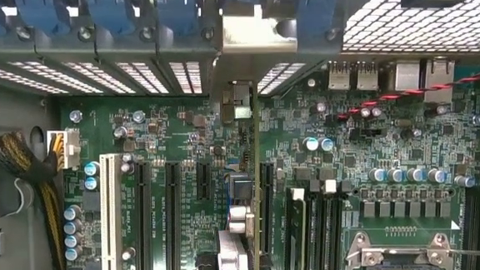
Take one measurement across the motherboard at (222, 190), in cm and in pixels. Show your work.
Real size ≈ 27.5 cm
Endpoints: (64, 180), (463, 206)
Apparent size = √((463 - 64)² + (206 - 180)²) = 400 px
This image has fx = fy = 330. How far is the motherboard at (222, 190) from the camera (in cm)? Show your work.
Distance = focal length × real size / apparent size = 330 × 27.5 / 400 = 22.7 cm
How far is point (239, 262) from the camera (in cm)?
12.7
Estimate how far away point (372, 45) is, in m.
0.17
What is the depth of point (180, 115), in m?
0.22
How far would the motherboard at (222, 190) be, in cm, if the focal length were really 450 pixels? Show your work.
Distance = focal length × real size / apparent size = 450 × 27.5 / 400 = 30.9 cm
